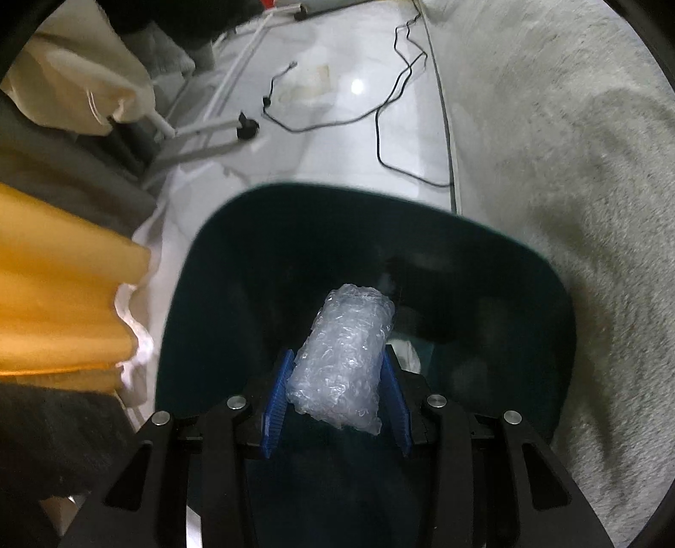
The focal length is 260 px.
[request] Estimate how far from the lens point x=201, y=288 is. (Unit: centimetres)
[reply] 13.6 centimetres.
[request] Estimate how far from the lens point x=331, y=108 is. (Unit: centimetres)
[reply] 47.5 centimetres.
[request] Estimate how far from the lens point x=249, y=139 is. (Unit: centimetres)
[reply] 48.8 centimetres.
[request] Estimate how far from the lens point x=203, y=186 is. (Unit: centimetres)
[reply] 48.5 centimetres.
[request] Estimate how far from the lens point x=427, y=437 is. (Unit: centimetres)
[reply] 6.2 centimetres.
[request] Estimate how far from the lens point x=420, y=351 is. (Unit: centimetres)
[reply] 33.7 centimetres.
